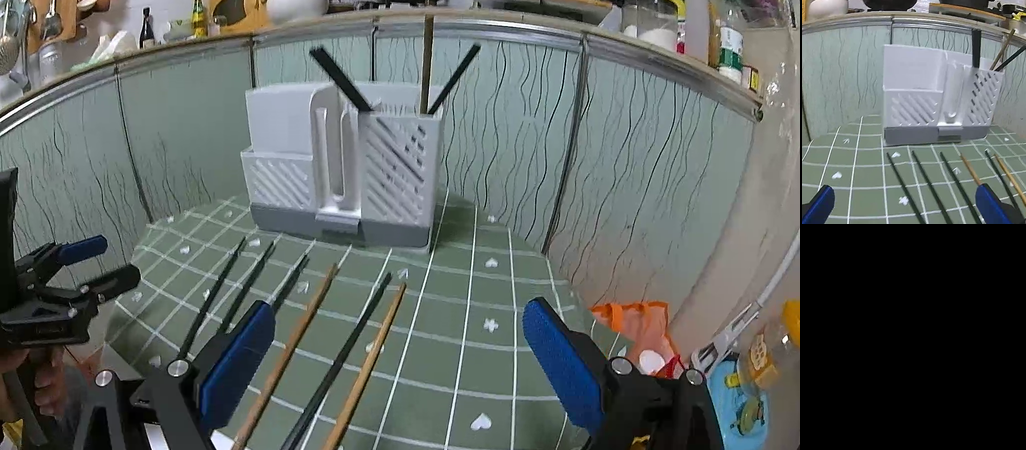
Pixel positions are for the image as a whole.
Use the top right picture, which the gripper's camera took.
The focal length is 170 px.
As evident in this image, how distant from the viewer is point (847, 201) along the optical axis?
7.56 inches

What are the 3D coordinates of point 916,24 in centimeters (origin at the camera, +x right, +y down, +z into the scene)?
(1.3, -34.2, 60.1)

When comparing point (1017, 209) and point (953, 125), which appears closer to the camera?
point (1017, 209)

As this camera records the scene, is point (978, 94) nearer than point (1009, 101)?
Yes

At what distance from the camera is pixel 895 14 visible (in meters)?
0.598

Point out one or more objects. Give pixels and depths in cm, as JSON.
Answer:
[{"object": "green checked table", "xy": [865, 206], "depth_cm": 18.9}, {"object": "white utensil holder", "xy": [932, 97], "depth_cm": 30.2}]

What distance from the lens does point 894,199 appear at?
8.06 inches

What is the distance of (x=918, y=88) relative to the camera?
12.12 inches

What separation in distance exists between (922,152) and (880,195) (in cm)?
12.4

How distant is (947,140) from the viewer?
344mm

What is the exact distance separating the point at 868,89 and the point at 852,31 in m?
0.258

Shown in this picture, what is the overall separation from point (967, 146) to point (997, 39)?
1.654 ft

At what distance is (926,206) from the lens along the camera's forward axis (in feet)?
0.653

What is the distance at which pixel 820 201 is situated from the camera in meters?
0.078

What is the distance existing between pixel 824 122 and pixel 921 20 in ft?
2.124

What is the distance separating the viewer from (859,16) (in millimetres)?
591

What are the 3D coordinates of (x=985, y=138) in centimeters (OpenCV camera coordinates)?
(16.9, 5.6, 37.7)

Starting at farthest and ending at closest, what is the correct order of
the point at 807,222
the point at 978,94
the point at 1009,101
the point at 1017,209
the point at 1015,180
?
the point at 1009,101 → the point at 978,94 → the point at 1015,180 → the point at 1017,209 → the point at 807,222
